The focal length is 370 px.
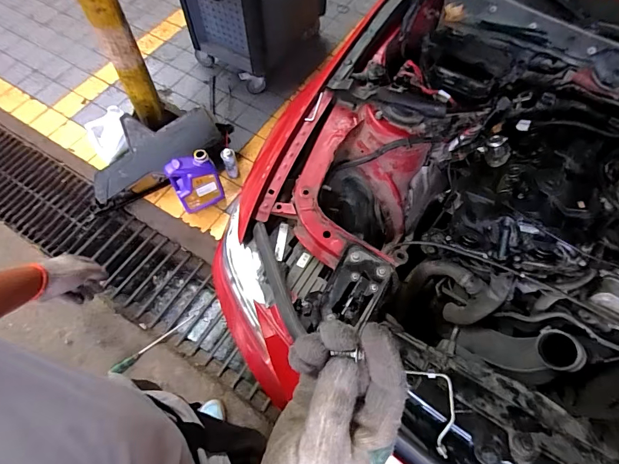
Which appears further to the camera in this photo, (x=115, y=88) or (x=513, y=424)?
(x=115, y=88)

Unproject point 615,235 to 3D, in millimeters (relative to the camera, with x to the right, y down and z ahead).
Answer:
(704, 9, 849)

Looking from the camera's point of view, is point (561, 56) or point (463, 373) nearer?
point (463, 373)

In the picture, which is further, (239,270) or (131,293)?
(131,293)

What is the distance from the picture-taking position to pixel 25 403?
0.26 meters

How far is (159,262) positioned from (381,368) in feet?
5.37

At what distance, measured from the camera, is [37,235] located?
5.360 feet

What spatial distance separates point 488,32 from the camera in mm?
1037

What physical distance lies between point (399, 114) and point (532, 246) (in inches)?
17.70

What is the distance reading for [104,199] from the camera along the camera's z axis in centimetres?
160.5

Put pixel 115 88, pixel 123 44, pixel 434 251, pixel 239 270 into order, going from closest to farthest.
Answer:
pixel 239 270 < pixel 434 251 < pixel 123 44 < pixel 115 88

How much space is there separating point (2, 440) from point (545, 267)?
982mm

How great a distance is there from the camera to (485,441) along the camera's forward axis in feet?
2.32

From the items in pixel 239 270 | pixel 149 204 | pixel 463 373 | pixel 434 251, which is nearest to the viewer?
pixel 463 373

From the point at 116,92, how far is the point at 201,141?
68.6 centimetres

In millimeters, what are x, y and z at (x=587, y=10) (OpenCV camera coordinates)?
(702, -558, 932)

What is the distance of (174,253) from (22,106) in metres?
1.11

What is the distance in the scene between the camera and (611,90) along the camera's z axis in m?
0.92

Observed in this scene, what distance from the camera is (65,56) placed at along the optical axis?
6.667 feet

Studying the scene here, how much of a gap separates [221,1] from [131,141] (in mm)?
748

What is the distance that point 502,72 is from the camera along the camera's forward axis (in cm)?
106.0

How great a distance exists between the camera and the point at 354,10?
2.42 m

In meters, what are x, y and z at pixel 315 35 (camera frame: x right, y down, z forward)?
(0.039, -1.168, 2.192)
